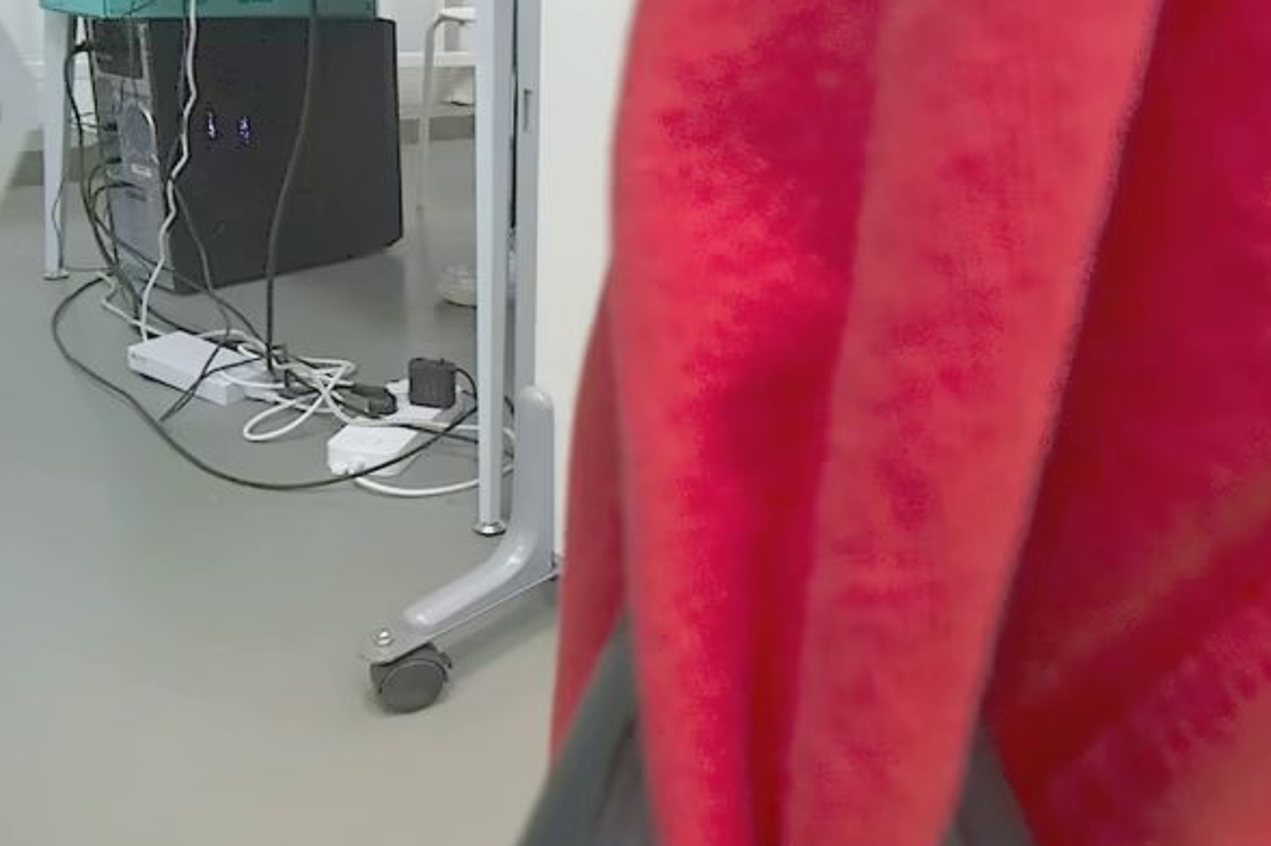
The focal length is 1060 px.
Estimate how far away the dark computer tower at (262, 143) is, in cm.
209.8
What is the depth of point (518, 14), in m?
0.871
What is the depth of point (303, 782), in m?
0.837
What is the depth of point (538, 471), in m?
0.995
